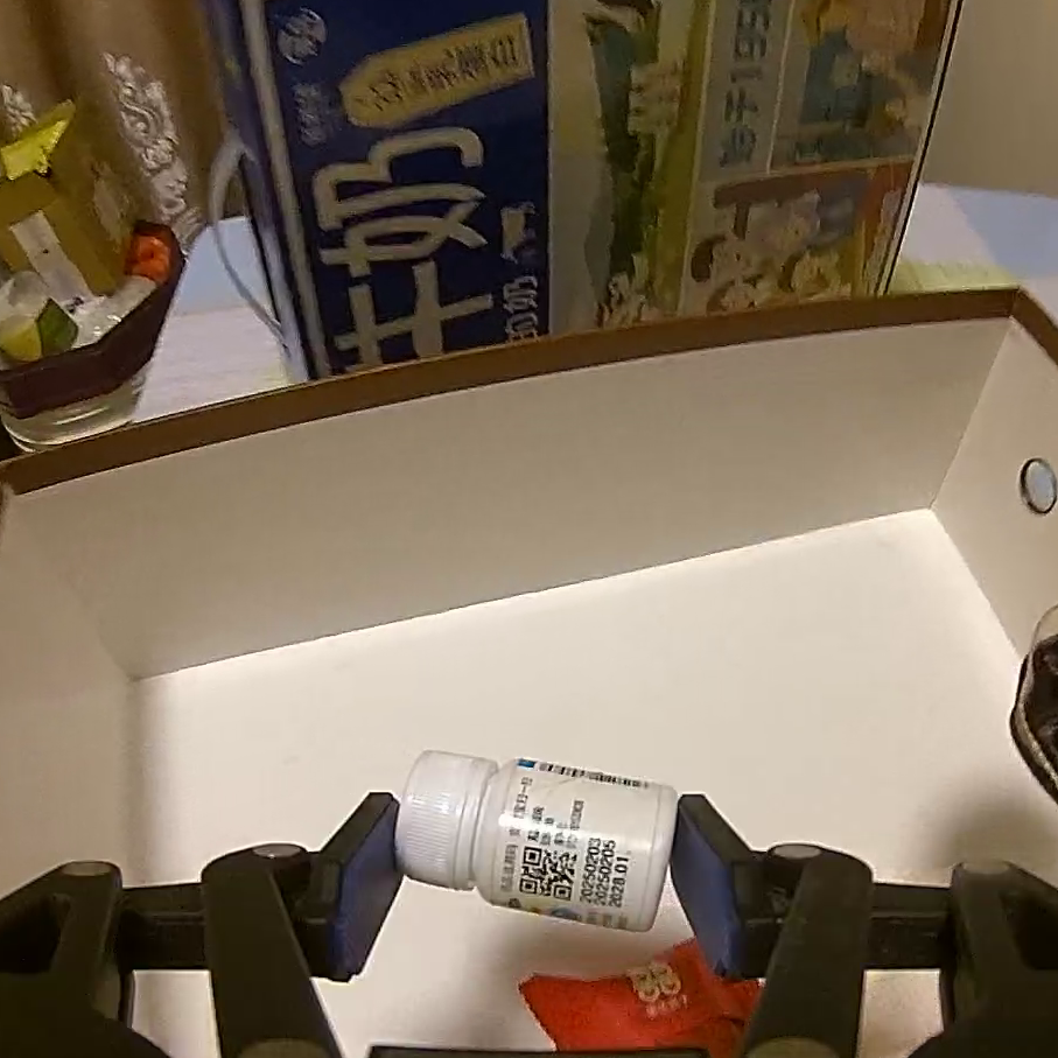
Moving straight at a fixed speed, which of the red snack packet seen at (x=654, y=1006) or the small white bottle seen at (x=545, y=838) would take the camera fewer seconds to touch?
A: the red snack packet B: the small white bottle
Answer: B
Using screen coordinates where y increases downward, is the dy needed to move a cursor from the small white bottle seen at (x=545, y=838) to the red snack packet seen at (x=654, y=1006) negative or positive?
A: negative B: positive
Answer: B
